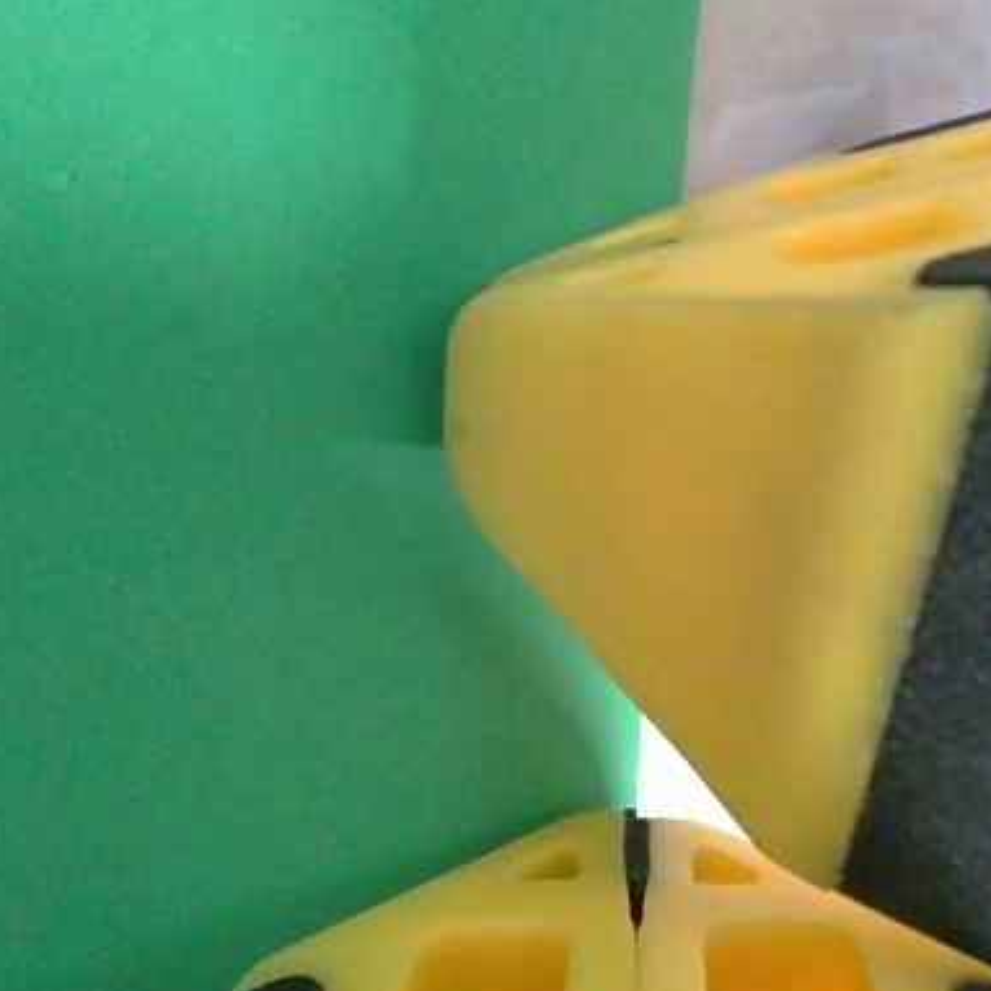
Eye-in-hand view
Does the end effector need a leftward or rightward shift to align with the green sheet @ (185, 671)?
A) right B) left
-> B)
